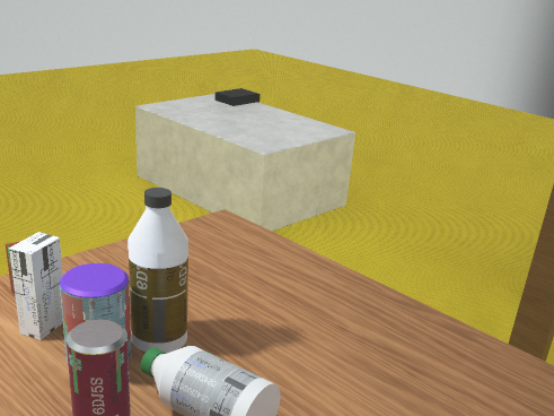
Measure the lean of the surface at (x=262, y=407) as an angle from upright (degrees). 0
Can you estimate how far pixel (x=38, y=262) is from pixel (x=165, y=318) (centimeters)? 15.9
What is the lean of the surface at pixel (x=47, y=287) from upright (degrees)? 0
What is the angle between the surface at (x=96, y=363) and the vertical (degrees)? 0
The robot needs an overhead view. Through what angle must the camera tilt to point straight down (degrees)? 68
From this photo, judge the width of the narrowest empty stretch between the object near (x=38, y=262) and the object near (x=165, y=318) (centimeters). 9.0
